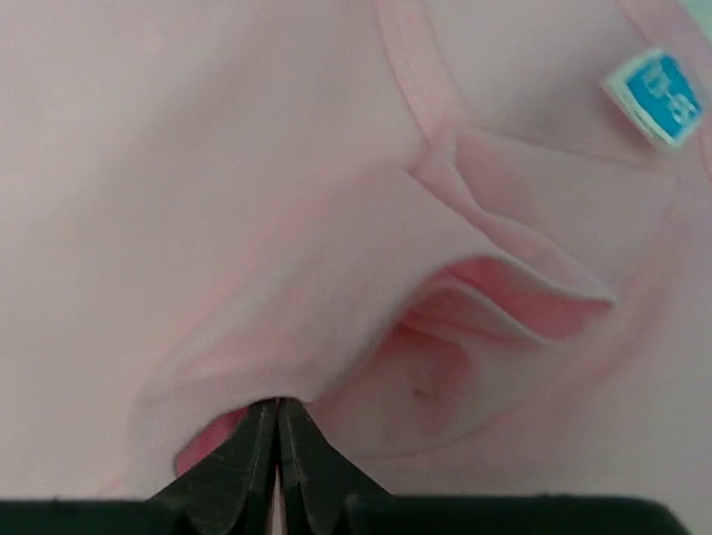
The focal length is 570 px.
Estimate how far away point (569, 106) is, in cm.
18.4
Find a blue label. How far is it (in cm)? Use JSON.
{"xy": [656, 95], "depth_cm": 17.3}
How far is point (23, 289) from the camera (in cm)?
17.0
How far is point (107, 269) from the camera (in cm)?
18.3
